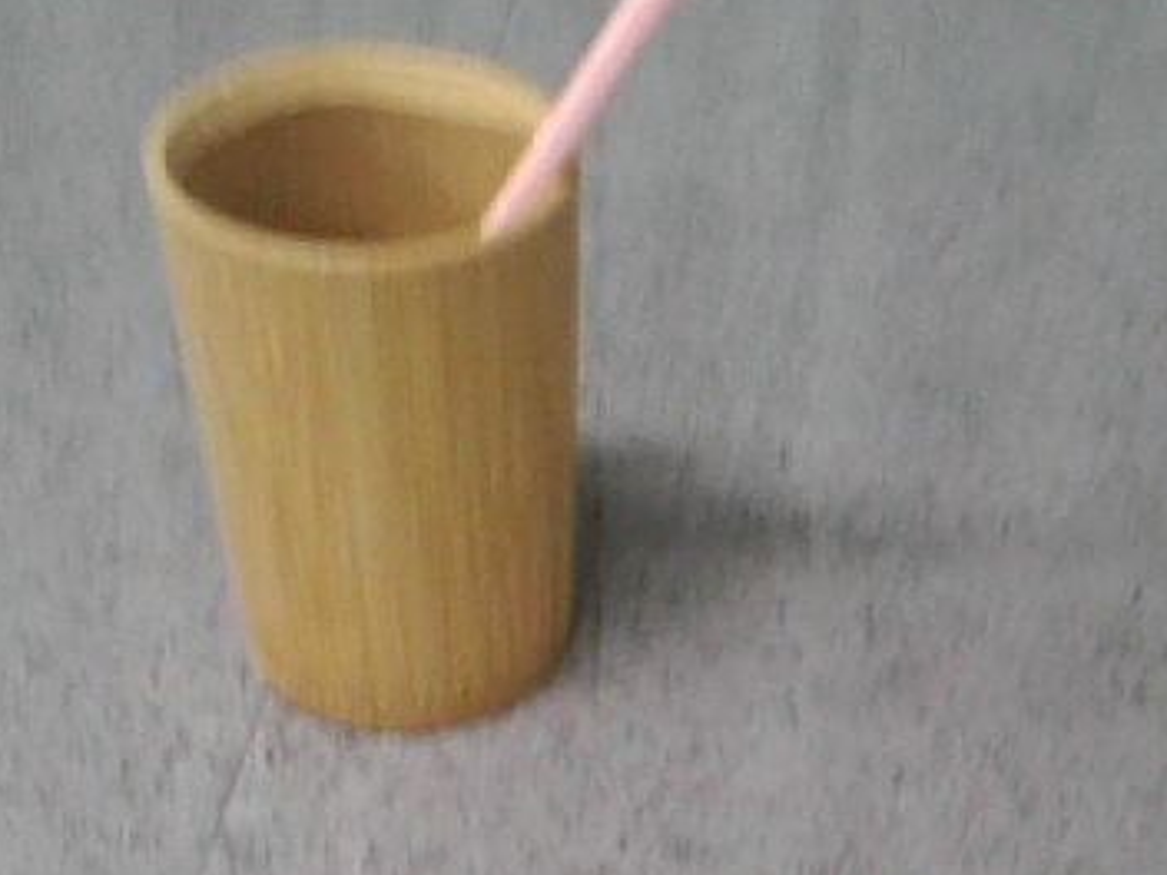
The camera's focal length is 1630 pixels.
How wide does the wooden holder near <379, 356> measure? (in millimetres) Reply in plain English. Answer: Approximately 75 mm.
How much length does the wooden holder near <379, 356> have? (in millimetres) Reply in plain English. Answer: About 144 mm.
